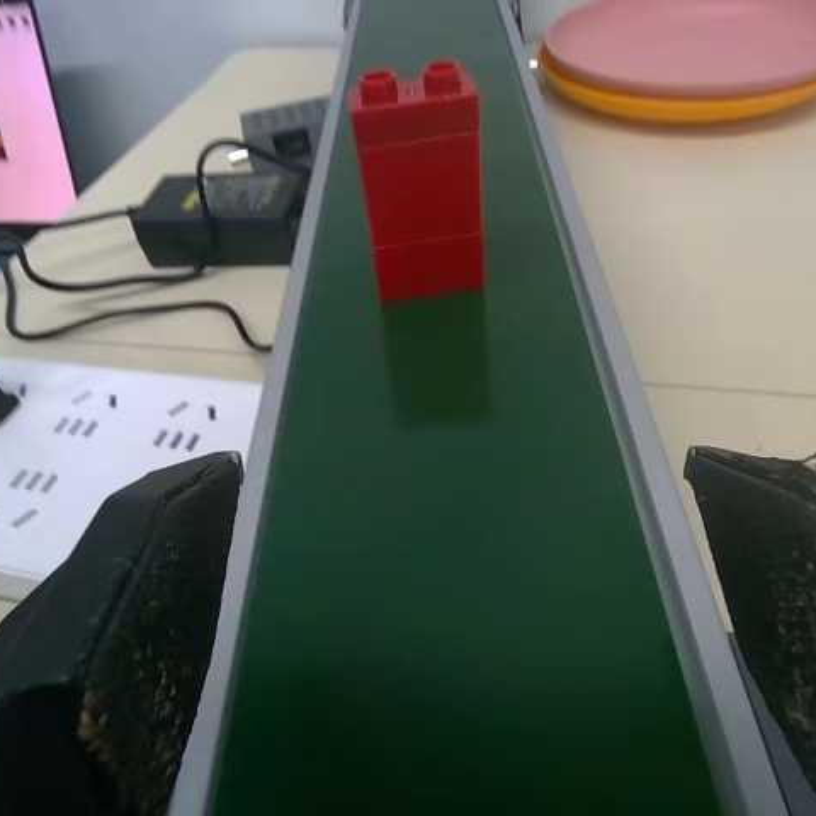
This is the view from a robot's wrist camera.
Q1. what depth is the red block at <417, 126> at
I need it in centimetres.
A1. ~16.3 cm

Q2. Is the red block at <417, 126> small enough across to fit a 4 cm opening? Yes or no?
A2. Yes

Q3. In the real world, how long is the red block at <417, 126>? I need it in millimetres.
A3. ~54 mm

